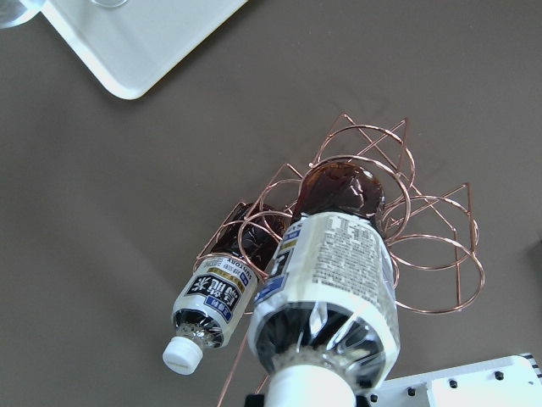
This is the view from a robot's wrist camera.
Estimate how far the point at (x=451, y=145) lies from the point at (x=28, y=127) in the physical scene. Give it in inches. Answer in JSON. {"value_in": 20.1}
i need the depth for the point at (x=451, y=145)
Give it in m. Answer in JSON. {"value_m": 0.391}
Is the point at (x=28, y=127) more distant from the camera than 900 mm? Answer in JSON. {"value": false}
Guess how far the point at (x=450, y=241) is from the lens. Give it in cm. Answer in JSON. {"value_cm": 41.9}
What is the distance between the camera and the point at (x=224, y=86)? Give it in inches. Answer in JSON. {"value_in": 16.4}
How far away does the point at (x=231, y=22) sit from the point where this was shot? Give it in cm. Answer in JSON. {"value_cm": 38.2}
